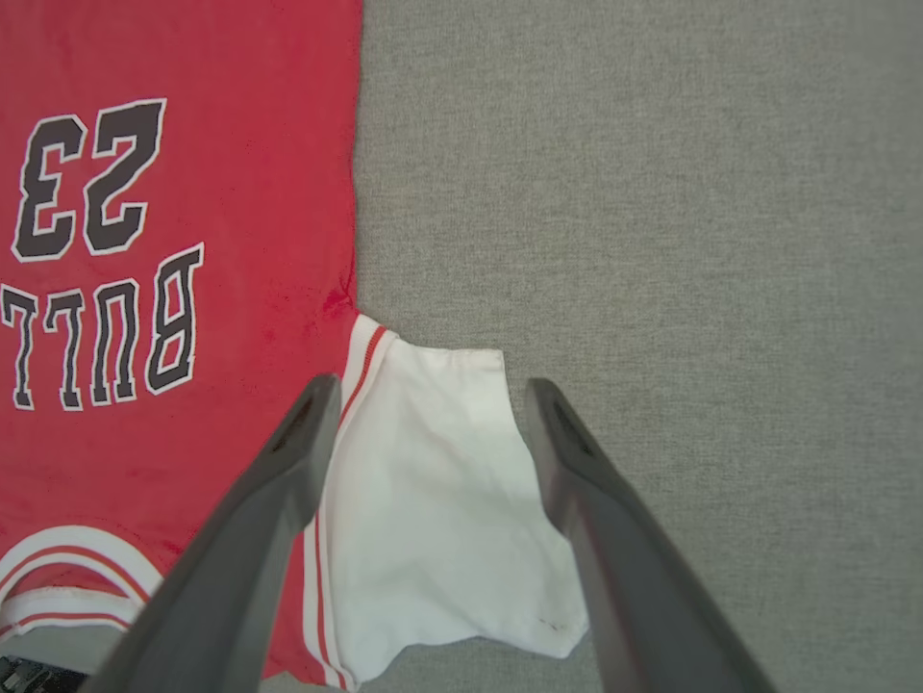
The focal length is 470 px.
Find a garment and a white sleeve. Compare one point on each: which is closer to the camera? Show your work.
Garment: at (109, 285), depth ≈ 23.2 cm
White sleeve: at (450, 554), depth ≈ 19.0 cm
Depths: 19.0 < 23.2
Answer: white sleeve
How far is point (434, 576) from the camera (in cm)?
19.1
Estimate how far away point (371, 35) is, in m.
0.22
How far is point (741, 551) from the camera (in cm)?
17.3
